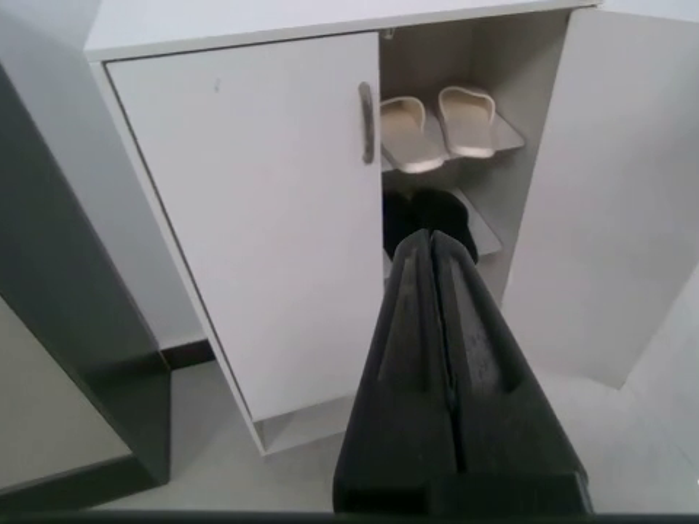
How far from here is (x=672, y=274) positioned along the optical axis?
24.61 inches

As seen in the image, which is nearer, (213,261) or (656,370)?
(213,261)

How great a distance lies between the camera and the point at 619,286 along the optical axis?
26.74 inches

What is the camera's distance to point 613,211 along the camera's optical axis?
0.613 meters

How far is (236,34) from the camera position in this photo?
1.356 ft

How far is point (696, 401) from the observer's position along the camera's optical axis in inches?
38.00

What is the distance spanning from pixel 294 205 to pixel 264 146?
0.083 m

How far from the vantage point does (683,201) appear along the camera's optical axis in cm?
55.7

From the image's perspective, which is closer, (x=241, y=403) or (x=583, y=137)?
(x=583, y=137)

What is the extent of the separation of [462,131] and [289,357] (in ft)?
1.372

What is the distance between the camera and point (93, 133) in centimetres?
73.1

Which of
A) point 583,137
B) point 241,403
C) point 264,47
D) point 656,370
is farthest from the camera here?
point 656,370

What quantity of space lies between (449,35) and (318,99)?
39.3cm

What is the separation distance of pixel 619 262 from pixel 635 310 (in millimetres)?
93

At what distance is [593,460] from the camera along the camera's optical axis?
2.936 ft

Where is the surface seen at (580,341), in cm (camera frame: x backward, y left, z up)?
(-78.6, -39.1, -13.5)

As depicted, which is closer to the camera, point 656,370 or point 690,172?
point 690,172

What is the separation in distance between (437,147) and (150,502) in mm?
803

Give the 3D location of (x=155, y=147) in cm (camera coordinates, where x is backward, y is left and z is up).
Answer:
(-46.3, 17.9, 10.5)

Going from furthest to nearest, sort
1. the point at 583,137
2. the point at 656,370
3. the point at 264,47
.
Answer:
the point at 656,370 → the point at 583,137 → the point at 264,47

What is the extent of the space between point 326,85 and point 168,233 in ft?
0.745

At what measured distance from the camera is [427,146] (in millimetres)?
630

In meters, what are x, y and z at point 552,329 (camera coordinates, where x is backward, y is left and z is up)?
(-0.803, -0.350, -0.117)
